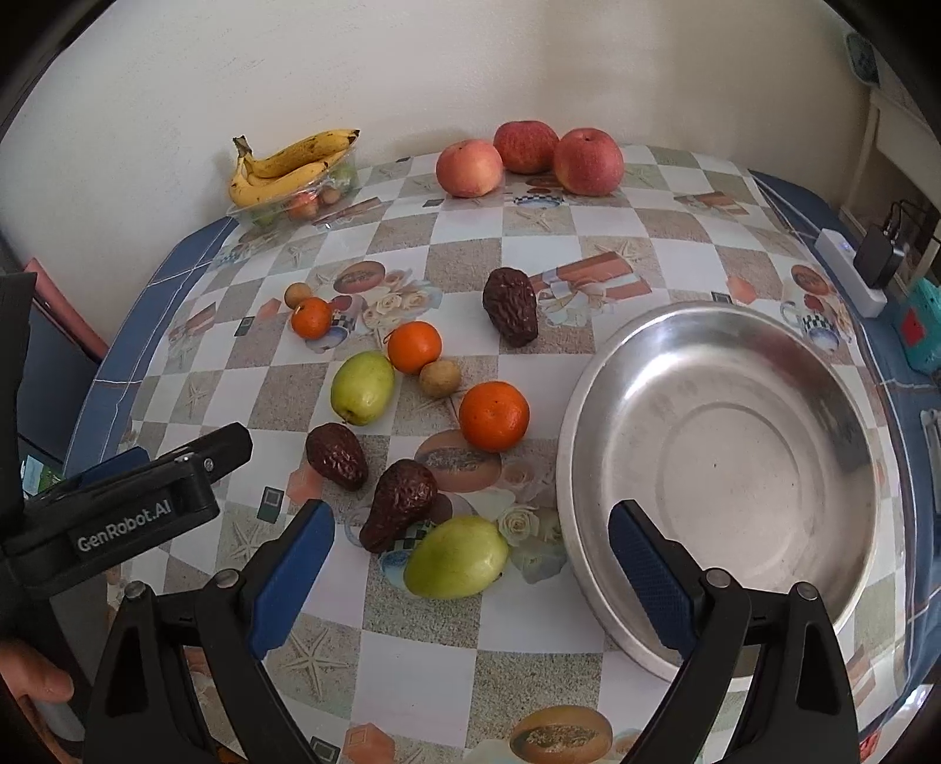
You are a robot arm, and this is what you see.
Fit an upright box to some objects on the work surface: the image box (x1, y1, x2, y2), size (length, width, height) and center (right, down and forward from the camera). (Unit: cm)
- dried red date: [359, 459, 438, 553]; [5.4, 2.7, 3.1]; [-3.8, 7.2, 18.7] cm
- orange citrus fruit: [459, 381, 530, 452]; [3.7, 3.4, 3.2]; [1.5, 2.3, 20.6] cm
- dried red date: [305, 423, 368, 491]; [3.9, 3.2, 3.1]; [-7.9, 4.7, 21.1] cm
- orange citrus fruit: [386, 321, 442, 374]; [3.5, 2.7, 3.2]; [-3.6, -1.9, 24.2] cm
- dried red date: [482, 267, 538, 347]; [4.7, 3.6, 3.3]; [2.8, -5.0, 24.9] cm

